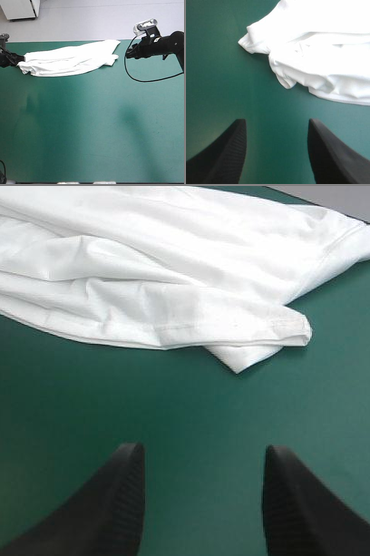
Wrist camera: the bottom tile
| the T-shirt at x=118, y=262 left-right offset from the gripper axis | Left: 76 millimeters. |
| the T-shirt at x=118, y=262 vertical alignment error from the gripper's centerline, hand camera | Up: 10 millimeters. |
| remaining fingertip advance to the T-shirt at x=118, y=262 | 314 millimeters. |
